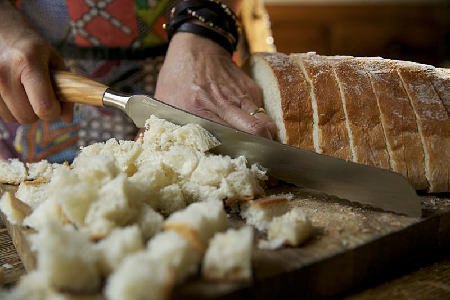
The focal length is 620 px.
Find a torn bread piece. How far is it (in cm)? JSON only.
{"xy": [177, 135], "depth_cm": 48.9}
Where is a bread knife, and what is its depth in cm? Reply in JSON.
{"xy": [260, 150], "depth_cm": 48.7}
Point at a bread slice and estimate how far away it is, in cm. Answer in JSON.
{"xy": [397, 121], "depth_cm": 50.5}
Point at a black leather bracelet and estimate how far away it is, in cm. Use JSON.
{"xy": [206, 34], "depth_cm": 60.0}
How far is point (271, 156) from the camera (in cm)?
48.4
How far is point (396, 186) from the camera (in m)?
0.440
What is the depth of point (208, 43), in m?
0.600
